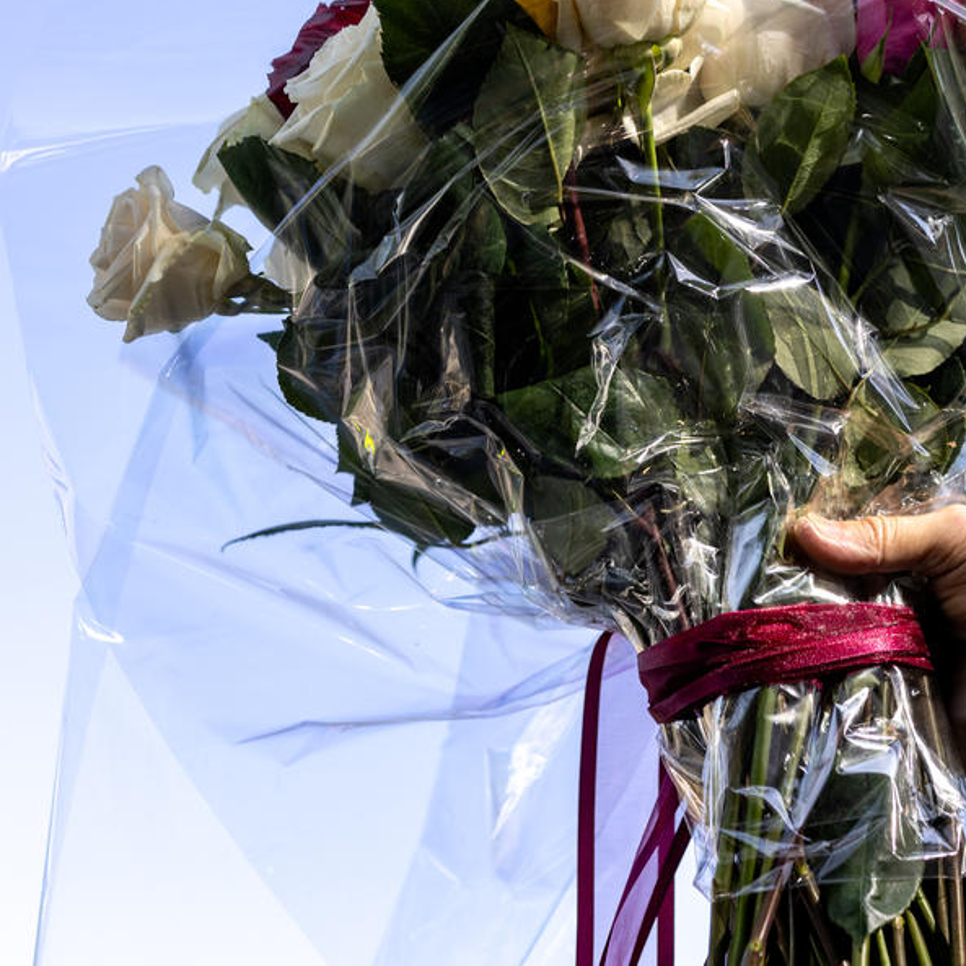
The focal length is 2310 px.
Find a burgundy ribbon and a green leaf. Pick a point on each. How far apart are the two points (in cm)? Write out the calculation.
Burgundy ribbon: at (774, 652), depth ~ 81.2 cm
Green leaf: at (528, 124), depth ~ 81.6 cm
Difference in the image plane ~ 20.5 cm
Depth difference = 81.6 - 81.2 = 0.4 cm
Total distance = sqrt(difference in the image plane**2 + depth difference**2) = sqrt(20.5**2 + 0.4**2) = 20.5 cm
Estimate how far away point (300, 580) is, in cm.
88.1
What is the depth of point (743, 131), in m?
0.848
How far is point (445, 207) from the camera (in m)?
0.822
